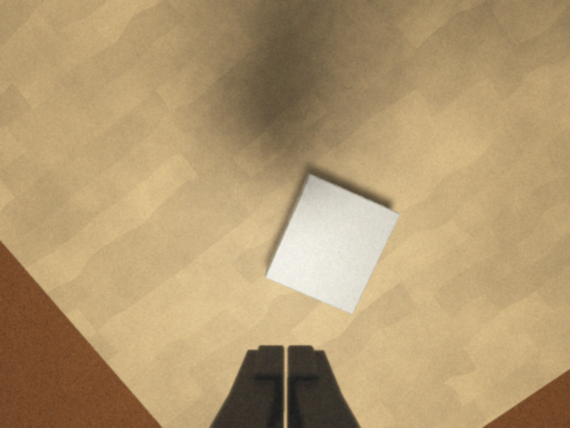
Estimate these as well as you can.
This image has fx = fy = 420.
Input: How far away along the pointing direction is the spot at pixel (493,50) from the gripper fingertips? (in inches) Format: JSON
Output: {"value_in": 7}
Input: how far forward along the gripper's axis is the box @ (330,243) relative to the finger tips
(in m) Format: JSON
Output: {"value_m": 0.16}
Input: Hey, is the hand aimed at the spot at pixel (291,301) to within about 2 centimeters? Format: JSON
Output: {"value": false}
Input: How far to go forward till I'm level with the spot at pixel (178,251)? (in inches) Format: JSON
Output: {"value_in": 7}
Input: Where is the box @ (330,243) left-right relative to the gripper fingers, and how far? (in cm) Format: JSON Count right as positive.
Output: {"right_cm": 3}
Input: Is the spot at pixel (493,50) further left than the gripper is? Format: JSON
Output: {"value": false}
